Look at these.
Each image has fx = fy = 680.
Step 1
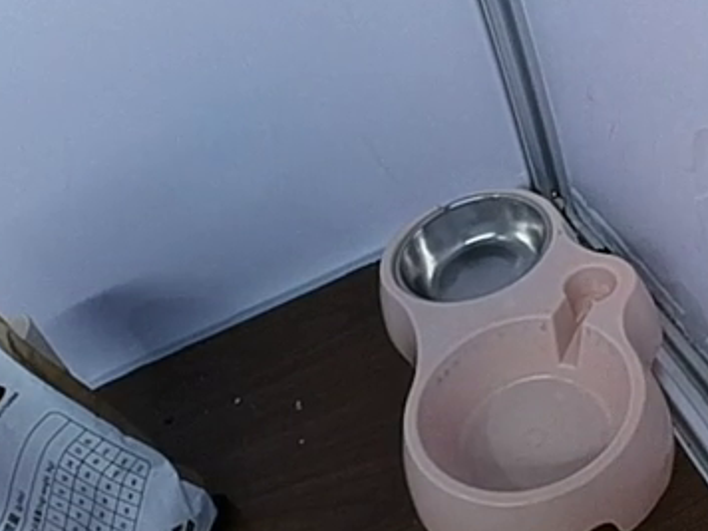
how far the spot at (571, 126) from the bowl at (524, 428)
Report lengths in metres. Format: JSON {"value_m": 0.249}
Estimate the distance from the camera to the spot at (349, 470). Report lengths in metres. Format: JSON {"value_m": 0.429}
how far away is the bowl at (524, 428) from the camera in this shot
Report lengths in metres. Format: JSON {"value_m": 0.388}
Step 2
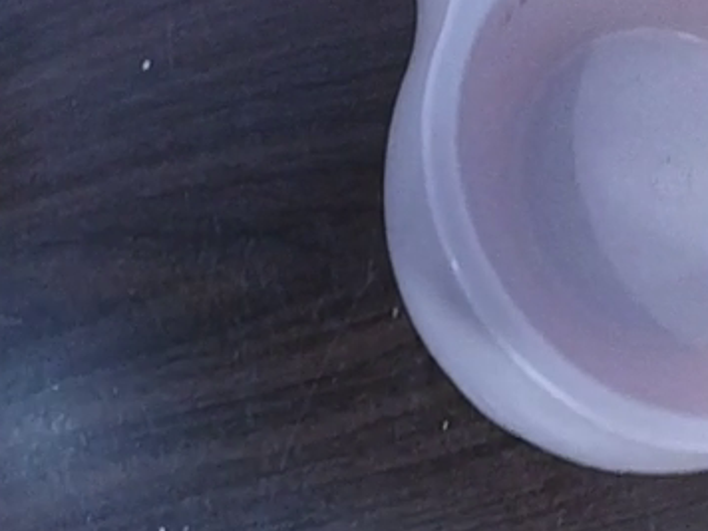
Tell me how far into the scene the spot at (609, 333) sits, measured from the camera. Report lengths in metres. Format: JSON {"value_m": 0.155}
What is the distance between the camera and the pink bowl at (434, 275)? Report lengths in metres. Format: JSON {"value_m": 0.148}
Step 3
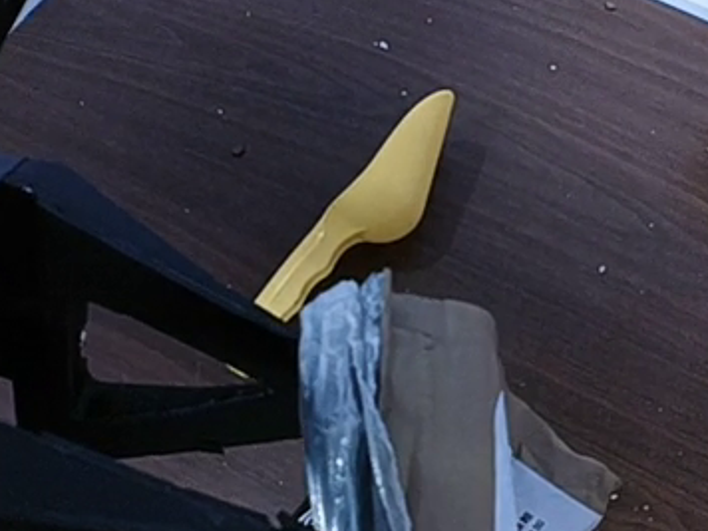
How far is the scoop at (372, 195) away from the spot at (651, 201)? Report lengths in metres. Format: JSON {"value_m": 0.206}
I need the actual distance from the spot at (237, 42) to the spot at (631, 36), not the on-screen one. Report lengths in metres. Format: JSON {"value_m": 0.337}
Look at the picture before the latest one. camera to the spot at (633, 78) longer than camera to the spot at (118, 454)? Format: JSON {"value": false}
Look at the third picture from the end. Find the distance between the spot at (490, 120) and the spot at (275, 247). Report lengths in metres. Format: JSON {"value_m": 0.223}
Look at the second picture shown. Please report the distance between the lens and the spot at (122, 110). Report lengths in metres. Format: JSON {"value_m": 0.214}
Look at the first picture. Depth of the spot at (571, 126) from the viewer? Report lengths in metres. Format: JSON {"value_m": 0.505}
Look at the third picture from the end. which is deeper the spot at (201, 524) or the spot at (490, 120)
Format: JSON {"value": "spot at (490, 120)"}
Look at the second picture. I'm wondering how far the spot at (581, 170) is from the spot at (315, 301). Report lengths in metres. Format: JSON {"value_m": 0.084}
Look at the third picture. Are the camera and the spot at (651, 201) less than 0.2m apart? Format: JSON {"value": false}
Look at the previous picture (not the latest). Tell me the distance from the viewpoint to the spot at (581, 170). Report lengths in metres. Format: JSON {"value_m": 0.173}
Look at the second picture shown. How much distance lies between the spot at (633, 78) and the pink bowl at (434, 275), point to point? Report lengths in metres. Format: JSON {"value_m": 0.086}
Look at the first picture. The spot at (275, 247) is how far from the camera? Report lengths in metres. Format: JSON {"value_m": 0.610}
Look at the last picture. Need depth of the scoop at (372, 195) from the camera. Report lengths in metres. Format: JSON {"value_m": 0.411}
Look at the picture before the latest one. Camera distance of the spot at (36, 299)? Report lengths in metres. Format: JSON {"value_m": 0.211}
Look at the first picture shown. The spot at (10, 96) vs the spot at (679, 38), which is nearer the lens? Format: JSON {"value": "spot at (679, 38)"}
